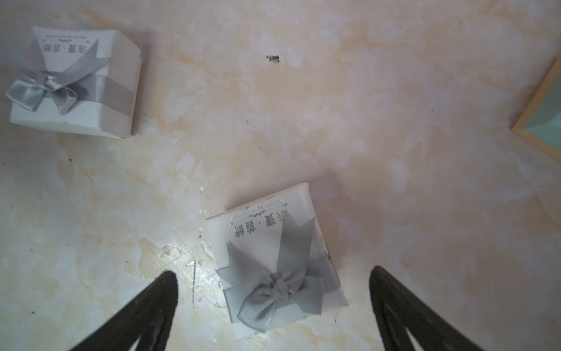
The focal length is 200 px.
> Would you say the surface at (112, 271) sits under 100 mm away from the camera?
no
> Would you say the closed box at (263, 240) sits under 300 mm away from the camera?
yes
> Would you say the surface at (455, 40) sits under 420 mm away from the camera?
yes
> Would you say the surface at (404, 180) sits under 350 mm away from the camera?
yes
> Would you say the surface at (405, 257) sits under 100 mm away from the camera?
no
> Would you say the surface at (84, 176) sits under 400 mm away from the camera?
yes
